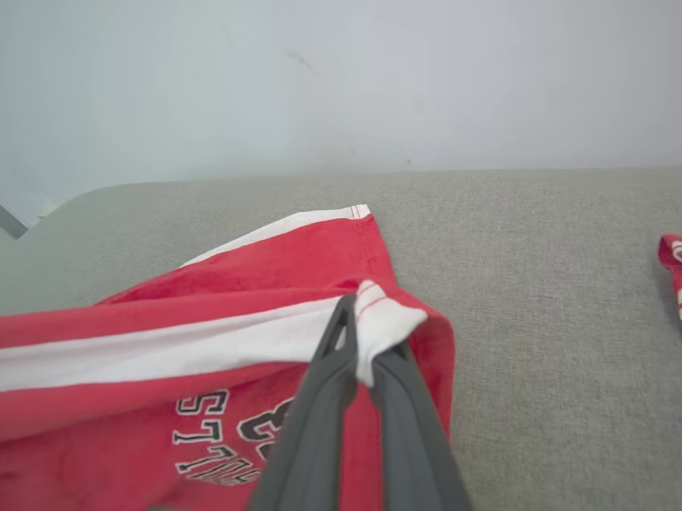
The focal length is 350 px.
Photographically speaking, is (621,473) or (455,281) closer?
(621,473)

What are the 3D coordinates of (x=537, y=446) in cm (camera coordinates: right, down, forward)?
(9.7, 9.5, 16.4)

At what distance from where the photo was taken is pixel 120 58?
0.605 metres

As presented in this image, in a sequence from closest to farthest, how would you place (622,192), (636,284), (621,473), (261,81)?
(621,473), (636,284), (622,192), (261,81)

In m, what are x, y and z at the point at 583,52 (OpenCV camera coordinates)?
(0.280, -0.235, 0.373)

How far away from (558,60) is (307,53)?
1.070 feet

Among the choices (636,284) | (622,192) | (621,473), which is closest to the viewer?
(621,473)

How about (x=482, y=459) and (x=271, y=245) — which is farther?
(x=271, y=245)

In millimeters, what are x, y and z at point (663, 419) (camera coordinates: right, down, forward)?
(158, 81, 155)

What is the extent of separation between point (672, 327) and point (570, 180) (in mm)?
164

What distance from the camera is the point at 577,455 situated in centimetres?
15.7

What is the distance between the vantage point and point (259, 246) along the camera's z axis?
1.016ft

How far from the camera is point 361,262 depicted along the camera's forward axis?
0.266 m

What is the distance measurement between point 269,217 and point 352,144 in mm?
278

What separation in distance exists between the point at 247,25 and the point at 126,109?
32.7 centimetres

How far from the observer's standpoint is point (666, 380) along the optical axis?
165mm

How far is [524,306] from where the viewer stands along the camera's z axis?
214 millimetres

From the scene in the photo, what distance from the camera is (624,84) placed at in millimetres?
380

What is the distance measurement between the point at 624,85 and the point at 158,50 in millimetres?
671

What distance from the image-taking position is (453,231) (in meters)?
0.276

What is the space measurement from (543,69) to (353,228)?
12.86 inches

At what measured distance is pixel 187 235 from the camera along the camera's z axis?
37.5 centimetres

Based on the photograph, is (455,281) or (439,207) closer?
(455,281)
